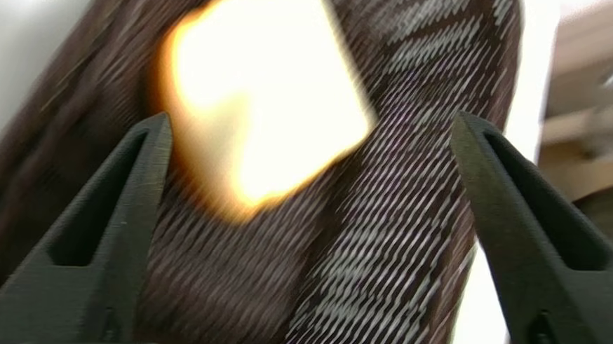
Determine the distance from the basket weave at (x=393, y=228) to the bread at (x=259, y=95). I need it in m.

The distance is about 0.109 meters.

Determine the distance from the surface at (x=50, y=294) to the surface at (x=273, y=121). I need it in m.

The distance is about 0.180 meters.

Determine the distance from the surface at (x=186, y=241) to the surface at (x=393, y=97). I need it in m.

The distance is about 0.173 meters.

